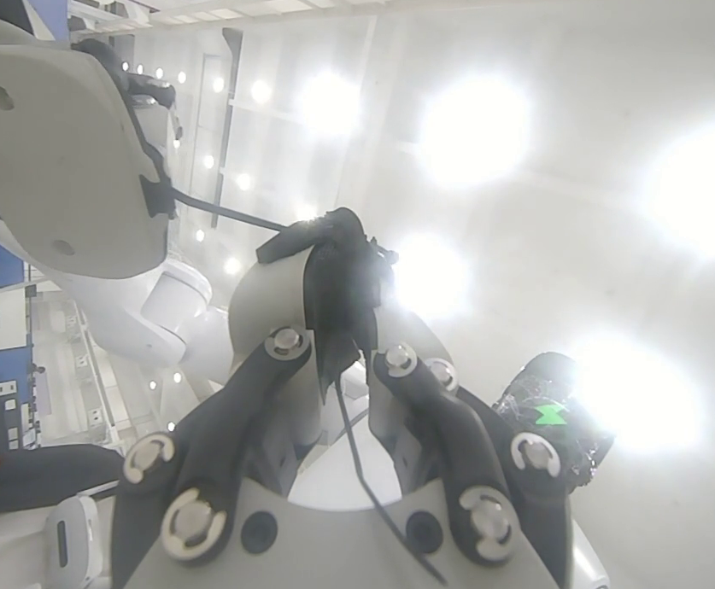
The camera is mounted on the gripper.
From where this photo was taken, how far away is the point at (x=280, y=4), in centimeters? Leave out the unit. 544.0
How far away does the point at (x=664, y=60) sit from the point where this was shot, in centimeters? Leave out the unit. 342.8
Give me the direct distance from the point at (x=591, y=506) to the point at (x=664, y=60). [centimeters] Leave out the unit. 479.5
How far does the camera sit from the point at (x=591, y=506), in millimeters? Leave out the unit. 4704
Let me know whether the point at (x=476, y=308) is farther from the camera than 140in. yes
